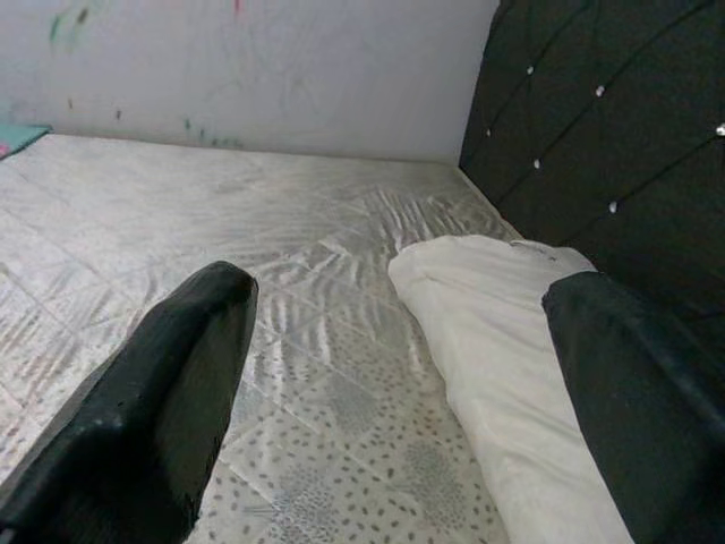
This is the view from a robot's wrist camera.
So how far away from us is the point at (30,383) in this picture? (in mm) 558 millimetres
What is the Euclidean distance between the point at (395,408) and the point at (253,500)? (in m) 0.213 metres
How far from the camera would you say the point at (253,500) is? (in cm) 47.2 centimetres
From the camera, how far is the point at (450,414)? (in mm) 619 millimetres
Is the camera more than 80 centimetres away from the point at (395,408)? No
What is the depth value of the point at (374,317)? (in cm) 77.1 centimetres
